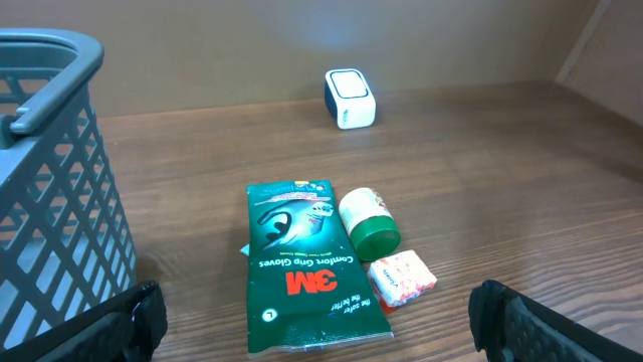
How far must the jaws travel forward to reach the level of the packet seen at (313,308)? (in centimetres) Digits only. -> 17.5
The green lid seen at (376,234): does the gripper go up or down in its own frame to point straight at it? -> down
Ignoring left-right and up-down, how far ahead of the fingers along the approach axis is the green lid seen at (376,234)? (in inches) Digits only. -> 10.8
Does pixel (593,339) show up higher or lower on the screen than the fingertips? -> lower
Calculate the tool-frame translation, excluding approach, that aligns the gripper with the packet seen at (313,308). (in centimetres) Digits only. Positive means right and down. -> [-0.9, 19.3]
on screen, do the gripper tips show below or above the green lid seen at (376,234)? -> below
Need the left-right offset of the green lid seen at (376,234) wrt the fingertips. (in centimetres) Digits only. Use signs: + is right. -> 6.8
